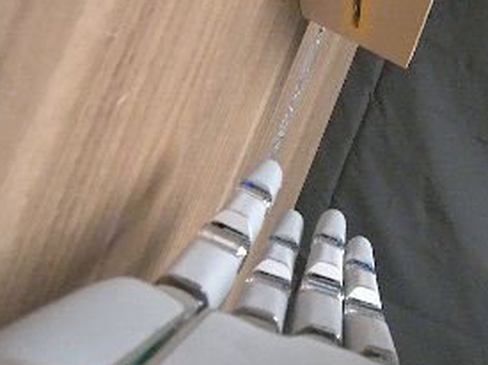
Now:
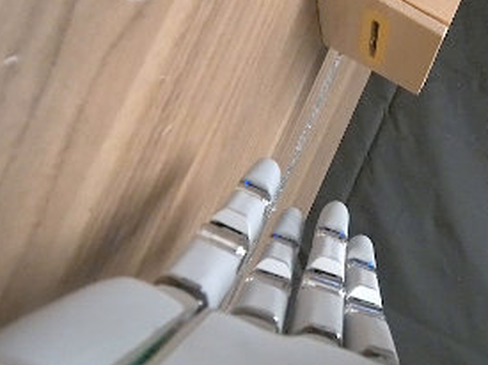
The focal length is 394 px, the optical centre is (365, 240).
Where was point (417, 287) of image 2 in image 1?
[411, 276]
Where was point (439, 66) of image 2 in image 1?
[424, 43]
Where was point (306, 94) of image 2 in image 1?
[286, 73]
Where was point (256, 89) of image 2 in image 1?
[228, 60]
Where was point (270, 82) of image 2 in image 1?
[245, 54]
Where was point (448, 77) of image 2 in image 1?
[433, 57]
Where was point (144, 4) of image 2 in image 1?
out of view
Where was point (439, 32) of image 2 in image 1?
out of view
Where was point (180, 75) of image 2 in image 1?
[132, 33]
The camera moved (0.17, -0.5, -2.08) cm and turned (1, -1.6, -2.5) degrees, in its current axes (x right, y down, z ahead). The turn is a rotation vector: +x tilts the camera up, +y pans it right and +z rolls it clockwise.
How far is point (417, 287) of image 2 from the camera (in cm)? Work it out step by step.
In image 1: (411, 276)
Lens distortion: small
Corrected for the turn = (411, 276) rotated by (-1, 1.6, 2.5) degrees = (421, 285)
Shift in x = 421 − 417 = 4 px, too small to triangulate
Depth by eye ≈ 67.2 cm
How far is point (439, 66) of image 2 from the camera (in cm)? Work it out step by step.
In image 1: (424, 43)
Lens distortion: small, but non-square pixels can throw off triangulation
Depth by eye ≈ 68.6 cm
